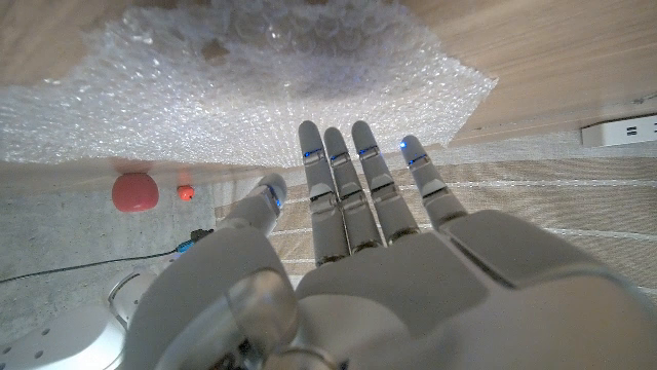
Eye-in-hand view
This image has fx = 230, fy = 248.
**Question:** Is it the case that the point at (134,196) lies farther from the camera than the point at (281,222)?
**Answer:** No

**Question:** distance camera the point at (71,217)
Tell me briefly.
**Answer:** Estimated at 27 inches.

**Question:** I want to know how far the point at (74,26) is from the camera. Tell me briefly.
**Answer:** Approximately 3 inches.

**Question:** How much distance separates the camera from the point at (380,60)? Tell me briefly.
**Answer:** Looks like 5 inches.

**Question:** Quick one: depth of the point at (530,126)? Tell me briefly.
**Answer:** Looks like 17 inches.

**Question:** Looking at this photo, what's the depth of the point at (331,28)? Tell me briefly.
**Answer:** Its depth is about 4 inches.

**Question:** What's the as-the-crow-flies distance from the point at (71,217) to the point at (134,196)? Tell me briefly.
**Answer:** About 18 inches apart.

